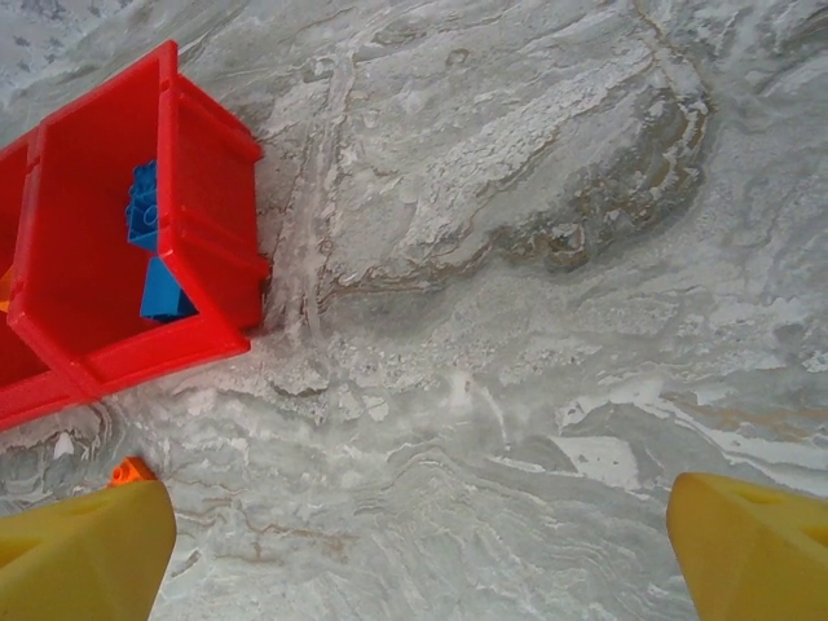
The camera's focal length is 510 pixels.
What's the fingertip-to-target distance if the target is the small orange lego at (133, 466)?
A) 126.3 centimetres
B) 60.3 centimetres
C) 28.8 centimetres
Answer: C) 28.8 centimetres
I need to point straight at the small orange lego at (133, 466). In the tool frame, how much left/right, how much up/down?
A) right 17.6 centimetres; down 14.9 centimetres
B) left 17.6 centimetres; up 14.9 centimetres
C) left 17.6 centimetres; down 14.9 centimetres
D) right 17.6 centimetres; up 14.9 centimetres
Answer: C) left 17.6 centimetres; down 14.9 centimetres
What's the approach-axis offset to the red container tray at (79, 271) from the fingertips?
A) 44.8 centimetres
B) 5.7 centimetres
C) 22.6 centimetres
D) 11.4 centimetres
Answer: C) 22.6 centimetres
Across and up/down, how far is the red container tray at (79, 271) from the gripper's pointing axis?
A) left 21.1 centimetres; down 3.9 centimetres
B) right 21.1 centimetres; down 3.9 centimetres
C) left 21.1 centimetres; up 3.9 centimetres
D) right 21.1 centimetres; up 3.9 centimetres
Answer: A) left 21.1 centimetres; down 3.9 centimetres
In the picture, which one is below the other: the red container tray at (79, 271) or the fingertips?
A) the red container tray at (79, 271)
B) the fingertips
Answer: B) the fingertips
